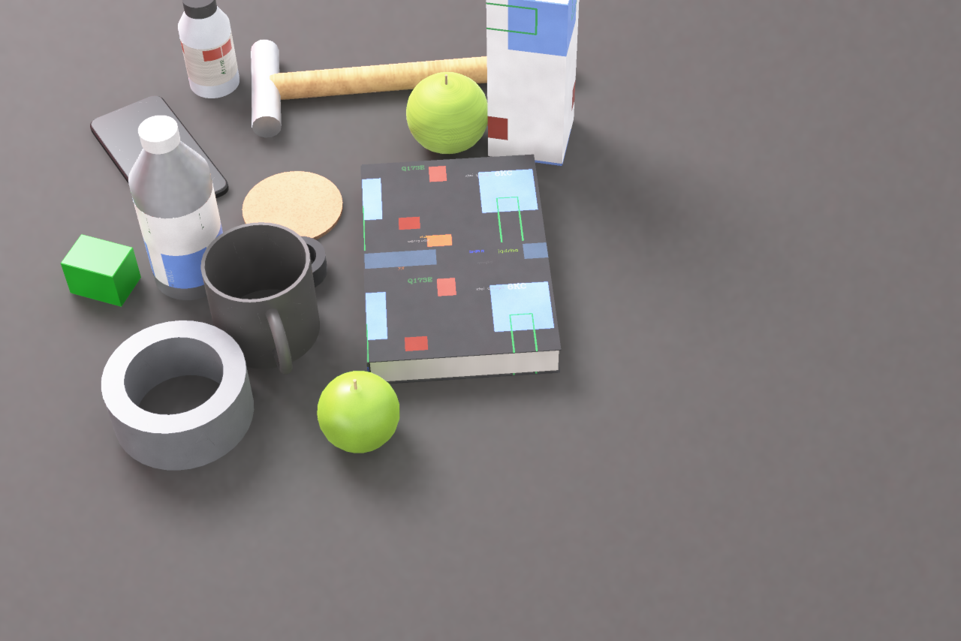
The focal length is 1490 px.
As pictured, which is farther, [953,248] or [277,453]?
[953,248]

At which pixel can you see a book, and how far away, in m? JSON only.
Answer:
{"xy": [456, 270], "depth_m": 1.234}

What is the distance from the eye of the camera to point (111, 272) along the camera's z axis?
122.5 centimetres

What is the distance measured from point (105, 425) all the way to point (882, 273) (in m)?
0.654

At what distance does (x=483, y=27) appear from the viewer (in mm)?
1486

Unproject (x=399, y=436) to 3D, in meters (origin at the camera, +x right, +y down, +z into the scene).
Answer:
(-0.063, 0.090, 1.161)

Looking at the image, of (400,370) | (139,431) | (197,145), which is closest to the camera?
(139,431)

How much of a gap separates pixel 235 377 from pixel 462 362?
0.179 m

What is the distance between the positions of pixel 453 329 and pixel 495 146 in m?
0.233

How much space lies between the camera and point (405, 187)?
129.8cm

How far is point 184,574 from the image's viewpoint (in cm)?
108.3

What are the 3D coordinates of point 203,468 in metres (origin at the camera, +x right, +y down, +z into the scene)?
(-0.212, 0.114, 1.144)

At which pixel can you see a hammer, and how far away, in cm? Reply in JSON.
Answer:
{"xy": [336, 82], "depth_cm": 140.2}

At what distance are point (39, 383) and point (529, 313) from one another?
39.9cm

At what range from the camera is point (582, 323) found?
1233 millimetres

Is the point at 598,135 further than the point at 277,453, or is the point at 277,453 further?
the point at 598,135

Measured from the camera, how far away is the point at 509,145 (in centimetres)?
134.8

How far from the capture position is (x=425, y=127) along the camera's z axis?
132.5cm

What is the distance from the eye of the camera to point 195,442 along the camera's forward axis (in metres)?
1.122
